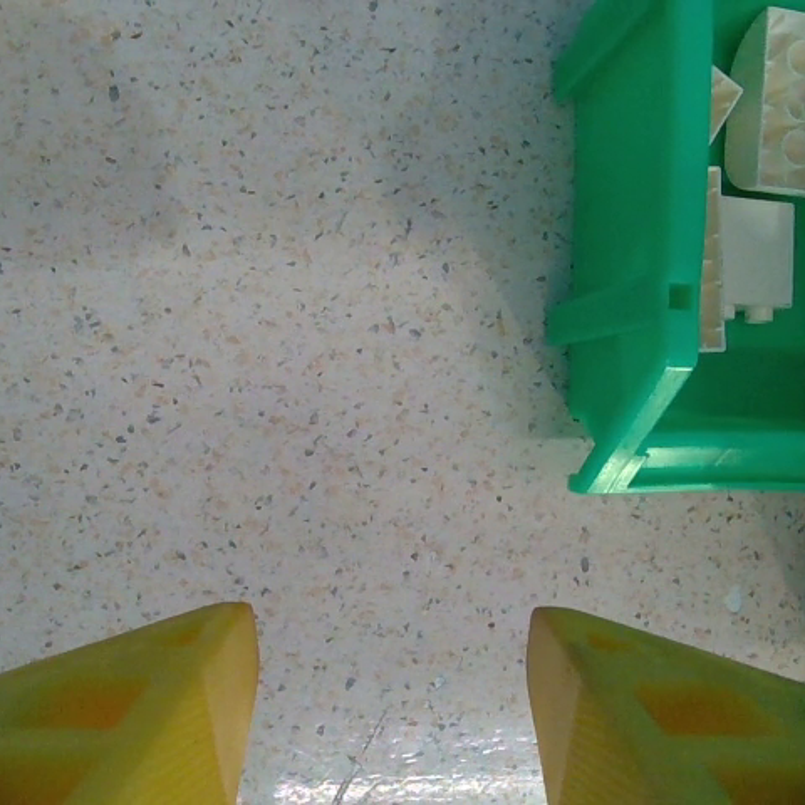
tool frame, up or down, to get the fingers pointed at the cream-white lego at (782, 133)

Up

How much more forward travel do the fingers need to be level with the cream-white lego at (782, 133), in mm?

181 millimetres

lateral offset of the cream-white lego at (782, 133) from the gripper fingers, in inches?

Right: 5.4 inches

